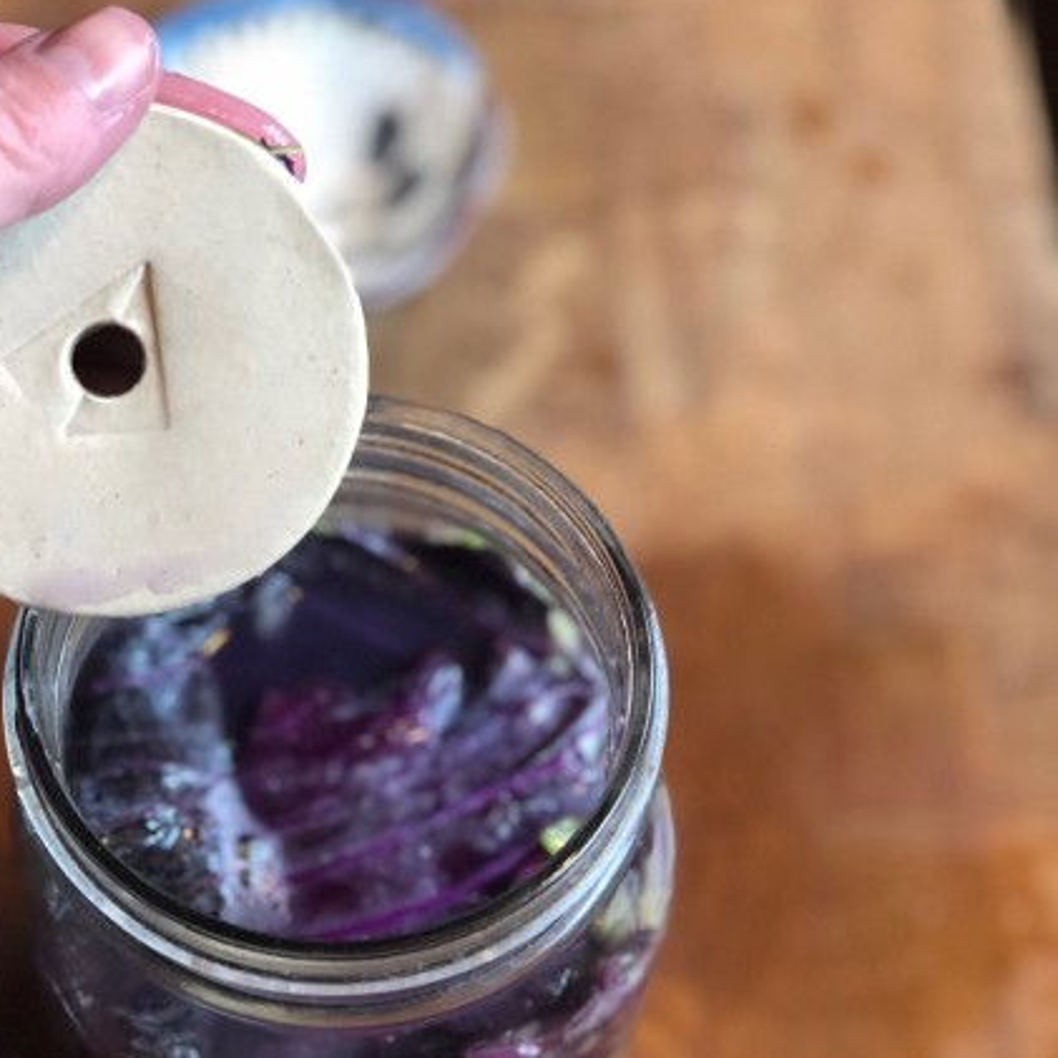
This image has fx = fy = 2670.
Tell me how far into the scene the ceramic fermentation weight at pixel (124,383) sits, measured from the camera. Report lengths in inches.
The camera is 13.5 in from the ceramic fermentation weight at pixel (124,383).

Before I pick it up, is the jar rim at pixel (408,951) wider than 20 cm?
no

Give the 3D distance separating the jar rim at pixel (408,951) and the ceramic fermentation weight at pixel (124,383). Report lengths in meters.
Best guess: 0.081 m.

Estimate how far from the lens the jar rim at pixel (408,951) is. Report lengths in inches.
Depth: 13.5 in.

